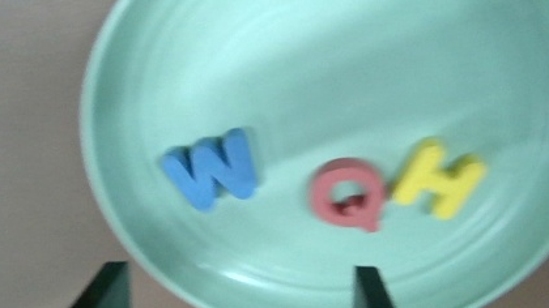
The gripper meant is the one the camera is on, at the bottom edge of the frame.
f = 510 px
**Is the blue letter seen at (212, 166) sitting left or right of the fingertips?**
left

**What advance is still needed to bring the fingertips level with the green plate seen at (361, 20) (mm)? Digits only.**
37

**Ignoring left-right and up-down, how far ahead of the fingers along the gripper's pointing direction is the blue letter seen at (212, 166) (mm)? Digits only.**
55

**In this picture, the green plate seen at (361, 20) is left of the gripper or right?**
right

**how about the blue letter seen at (212, 166), up or down from the gripper axis in the gripper cam?**
up

